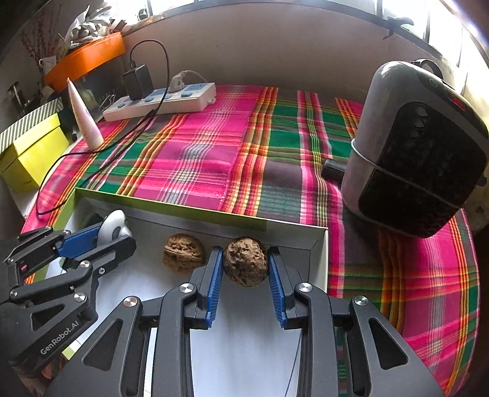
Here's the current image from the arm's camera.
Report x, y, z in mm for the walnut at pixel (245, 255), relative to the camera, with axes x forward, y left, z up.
(102, -1, -28)
